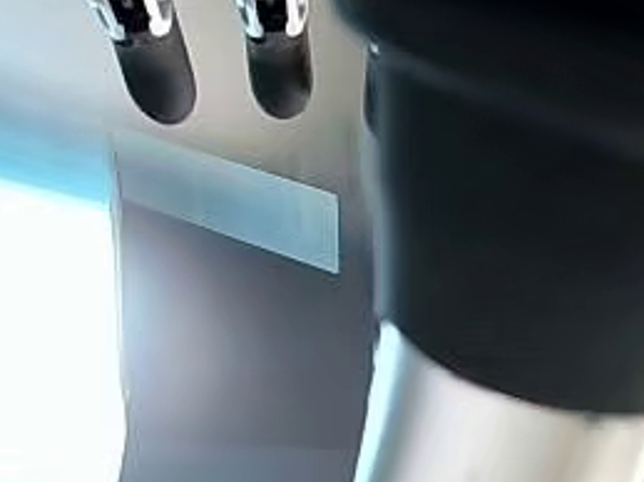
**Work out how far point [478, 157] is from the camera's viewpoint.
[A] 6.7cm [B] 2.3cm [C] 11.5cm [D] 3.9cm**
A

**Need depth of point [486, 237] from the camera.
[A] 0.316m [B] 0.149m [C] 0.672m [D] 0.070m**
D

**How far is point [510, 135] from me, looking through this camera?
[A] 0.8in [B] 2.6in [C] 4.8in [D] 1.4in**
B

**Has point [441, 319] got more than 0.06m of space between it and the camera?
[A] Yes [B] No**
A

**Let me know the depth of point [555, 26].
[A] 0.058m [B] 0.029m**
A

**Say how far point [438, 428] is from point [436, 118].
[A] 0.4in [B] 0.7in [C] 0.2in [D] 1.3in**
D

